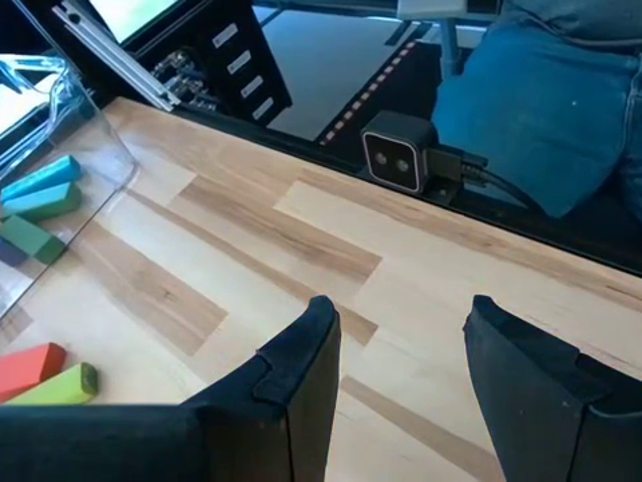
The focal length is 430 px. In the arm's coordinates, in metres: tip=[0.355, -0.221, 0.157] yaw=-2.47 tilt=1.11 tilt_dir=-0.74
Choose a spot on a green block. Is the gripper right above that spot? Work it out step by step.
Green block: pixel (19, 232)
Going straight down, the gripper lands at: (472, 469)
Offset right in the picture ~ -0.350 m
Offset up in the picture ~ 0.202 m
Picture right, in the arm's axes = (cos(yaw), sin(yaw)) = (cos(-2.47), sin(-2.47)) = (-0.783, -0.622)
Picture up, in the arm's axes = (-sin(yaw), cos(yaw)) = (0.622, -0.783)
Move = offset right * picture right + offset up * picture up = -0.350 * (-0.783, -0.622) + 0.202 * (0.622, -0.783) = (0.400, 0.060) m
New position = tip + move = (0.355, -0.221) + (0.400, 0.060) = (0.755, -0.161) m
Distance to move = sqrt(0.400**2 + 0.060**2) = 0.404 m
Lined up (within 0.02 m)? 0.404 >= 0.02, so no
